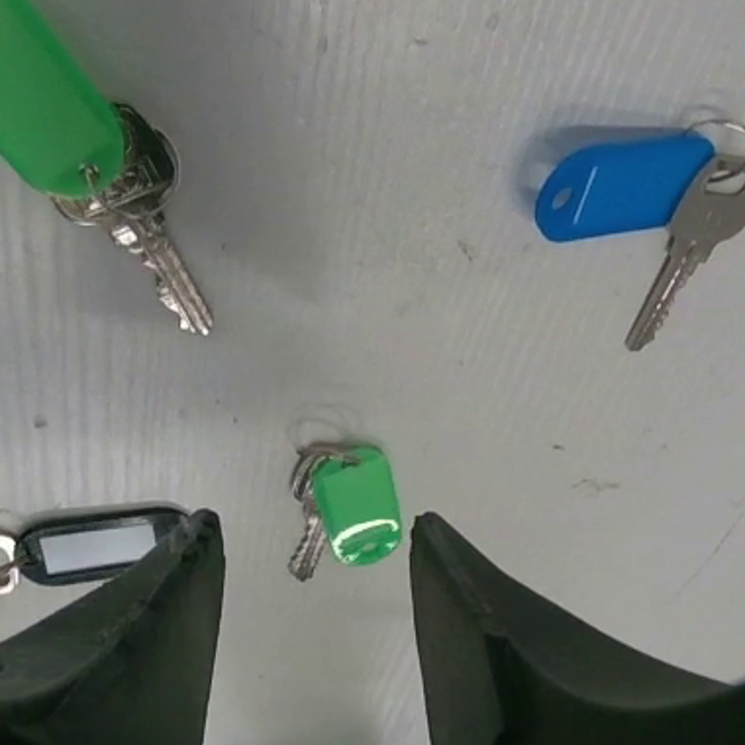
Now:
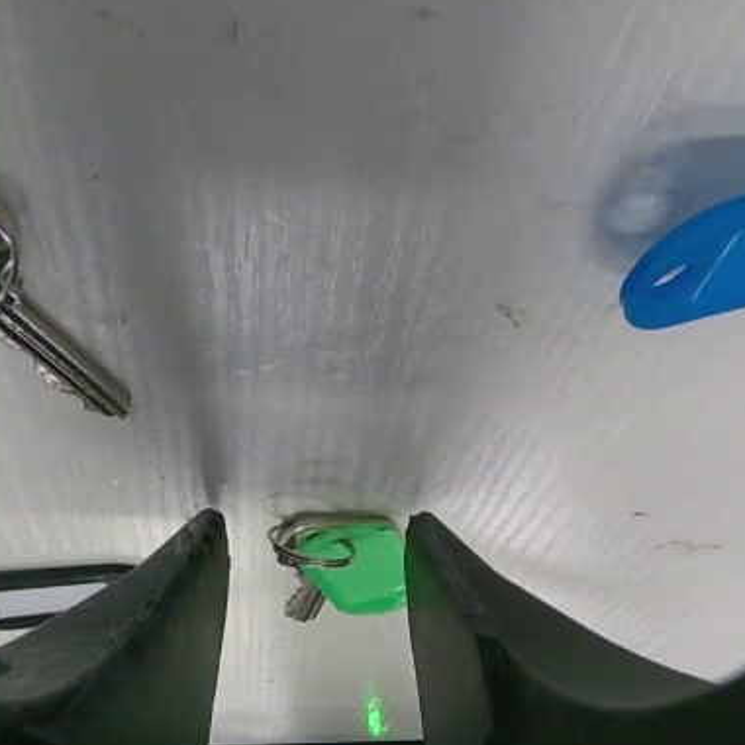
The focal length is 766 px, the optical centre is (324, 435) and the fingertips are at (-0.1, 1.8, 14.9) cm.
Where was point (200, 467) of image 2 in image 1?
[248, 391]
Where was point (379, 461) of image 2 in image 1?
[378, 387]
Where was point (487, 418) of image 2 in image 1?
[451, 346]
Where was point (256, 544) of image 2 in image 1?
[276, 481]
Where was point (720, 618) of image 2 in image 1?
[630, 575]
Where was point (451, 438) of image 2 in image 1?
[427, 364]
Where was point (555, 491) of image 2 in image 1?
[498, 420]
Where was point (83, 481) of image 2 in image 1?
[158, 405]
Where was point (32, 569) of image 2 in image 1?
[91, 513]
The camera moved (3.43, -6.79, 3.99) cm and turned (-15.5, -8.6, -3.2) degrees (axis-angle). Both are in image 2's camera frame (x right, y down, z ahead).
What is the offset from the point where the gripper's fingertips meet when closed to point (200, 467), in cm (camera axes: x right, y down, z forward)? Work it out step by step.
Match in image 1: (248, 391)
Lens distortion: small
Without the rotation = (248, 391) rotated by (15.5, 8.6, 3.2) degrees = (372, 173)
Disparity in y = 173 - 467 = -294 px
Pixels from centre = 173 - 435 = -262 px
Depth = (focal length * move down - pixels from centre * move ahead) / disparity = (766 * (-6.79) - (-262) * 3.99) / (-294) = (-5201.14 - (-1045.38)) / (-294) = -4155.76 / (-294) = 14.1 cm
Right of the camera = (x - centre x) * depth / focal length = (200 - 324) * 14.1 / 766 = -2.3 cm
Down from the camera = (y - centre y) * depth / focal length = (467 - 435) * 14.1 / 766 = 0.6 cm
Offset = (right, down, depth) - fingertips = (-2.3, 0.6, 14.1) - (-0.1, 1.8, 14.9) = (-2.2, -1.2, -0.8) cm
Between the fingers? maybe
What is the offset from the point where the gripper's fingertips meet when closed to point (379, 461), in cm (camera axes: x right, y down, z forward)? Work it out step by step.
Match in image 1: (378, 387)
Lens distortion: small
Without the rotation = (378, 387) rotated by (15.5, 8.6, 3.2) degrees = (512, 173)
Disparity in y = 173 - 461 = -288 px
Pixels from centre = 173 - 435 = -262 px
Depth = (focal length * move down - pixels from centre * move ahead) / disparity = (766 * (-6.79) - (-262) * 3.99) / (-288) = (-5201.14 - (-1045.38)) / (-288) = -4155.76 / (-288) = 14.4 cm
Right of the camera = (x - centre x) * depth / focal length = (379 - 324) * 14.4 / 766 = 1.0 cm
Down from the camera = (y - centre y) * depth / focal length = (461 - 435) * 14.4 / 766 = 0.5 cm
Offset = (right, down, depth) - fingertips = (1.0, 0.5, 14.4) - (-0.1, 1.8, 14.9) = (1.1, -1.3, -0.5) cm
Between the fingers? maybe
